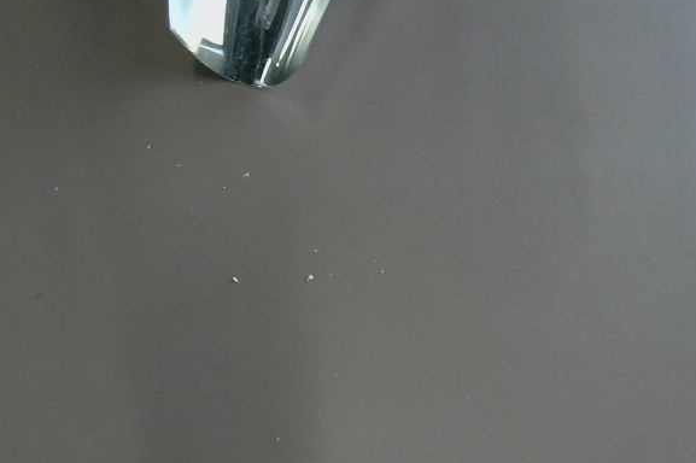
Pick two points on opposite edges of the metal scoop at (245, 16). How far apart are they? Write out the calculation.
True size ≈ 7.5 cm
Endpoints: (168, 16), (322, 16)
Size in the image = 322 − 168 = 154 px
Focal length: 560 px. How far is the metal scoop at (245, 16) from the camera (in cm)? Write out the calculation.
Distance = focal length × true size ÷ size in the image = 560 × 7.5 ÷ 154 = 27.3 cm
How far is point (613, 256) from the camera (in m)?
0.291
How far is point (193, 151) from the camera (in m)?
0.296
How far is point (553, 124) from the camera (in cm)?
29.0
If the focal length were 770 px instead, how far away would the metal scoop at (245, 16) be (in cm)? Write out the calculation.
Distance = focal length × true size ÷ size in the image = 770 × 7.5 ÷ 154 = 37.5 cm
